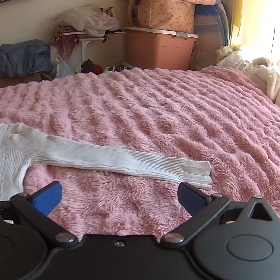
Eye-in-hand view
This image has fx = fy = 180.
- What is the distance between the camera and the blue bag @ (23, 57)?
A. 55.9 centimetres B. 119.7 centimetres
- B
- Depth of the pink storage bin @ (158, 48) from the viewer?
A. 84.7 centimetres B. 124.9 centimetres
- B
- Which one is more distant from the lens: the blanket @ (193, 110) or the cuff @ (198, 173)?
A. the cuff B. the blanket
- B
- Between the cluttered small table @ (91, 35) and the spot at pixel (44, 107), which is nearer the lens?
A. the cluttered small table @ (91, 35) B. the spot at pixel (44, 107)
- B
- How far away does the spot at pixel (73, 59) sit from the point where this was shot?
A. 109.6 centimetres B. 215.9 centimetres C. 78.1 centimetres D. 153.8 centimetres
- D
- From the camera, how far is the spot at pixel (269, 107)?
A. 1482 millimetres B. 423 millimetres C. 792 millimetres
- C
